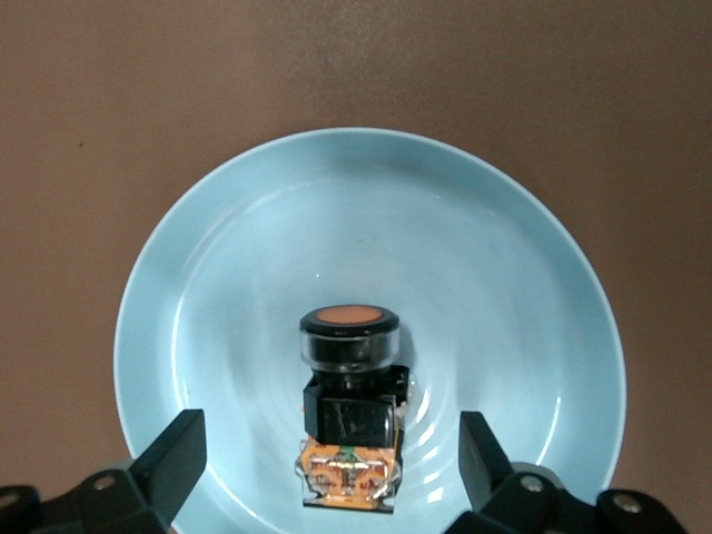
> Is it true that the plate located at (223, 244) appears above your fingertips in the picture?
yep
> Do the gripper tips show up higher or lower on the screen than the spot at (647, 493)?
higher
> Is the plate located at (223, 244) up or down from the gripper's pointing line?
up
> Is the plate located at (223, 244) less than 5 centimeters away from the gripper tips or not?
nope
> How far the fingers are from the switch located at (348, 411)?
2.6 centimeters
